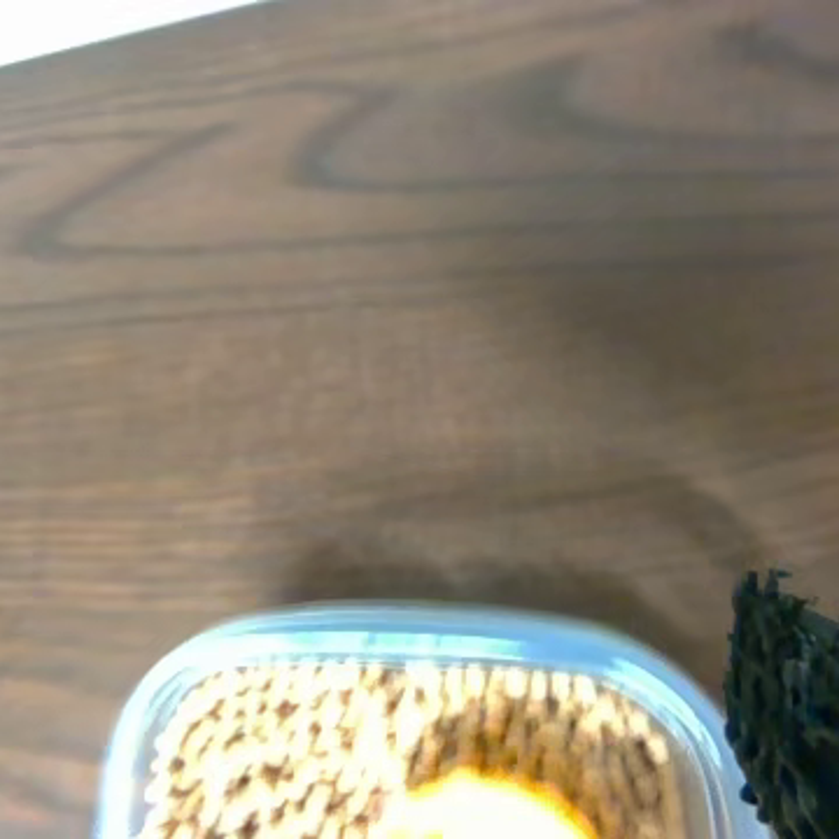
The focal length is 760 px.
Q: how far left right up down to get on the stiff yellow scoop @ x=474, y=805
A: 1.5 inches to the right and 4.0 inches down, then it's aligned.
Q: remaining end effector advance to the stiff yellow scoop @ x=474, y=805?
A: Around 2.5 inches to go.
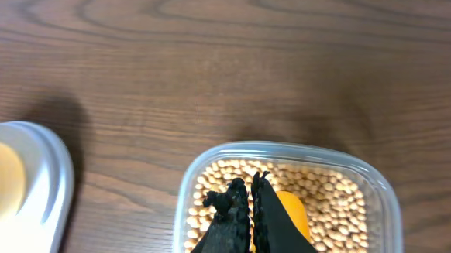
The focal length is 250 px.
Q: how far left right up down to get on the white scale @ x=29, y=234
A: 8.4 inches to the left and 5.6 inches down, then it's aligned.
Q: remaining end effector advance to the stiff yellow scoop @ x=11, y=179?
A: Around 4.5 inches to go.
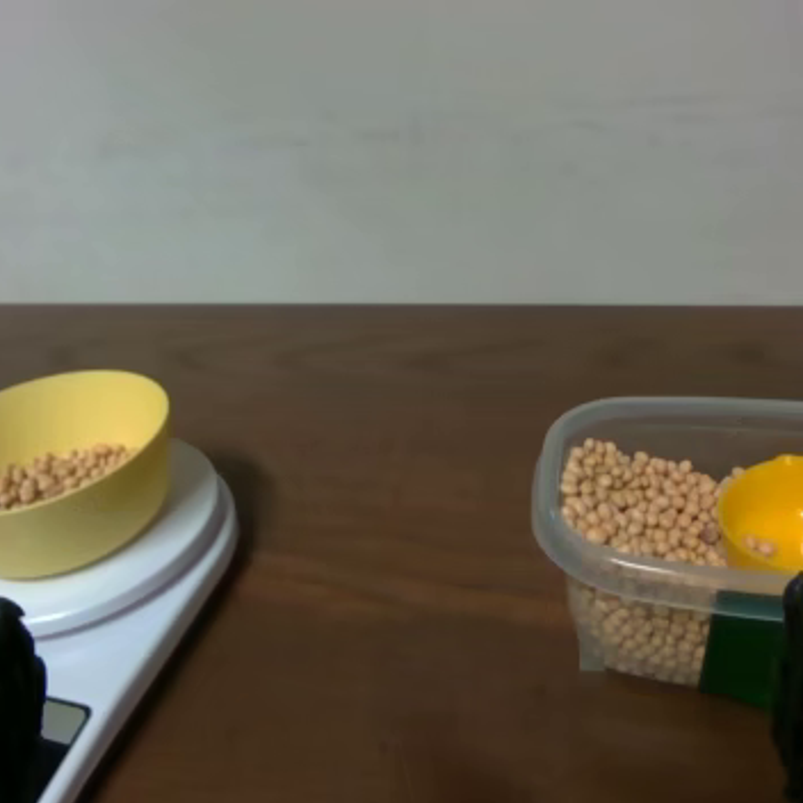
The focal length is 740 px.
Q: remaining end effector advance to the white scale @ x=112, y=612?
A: Around 6.8 inches to go.
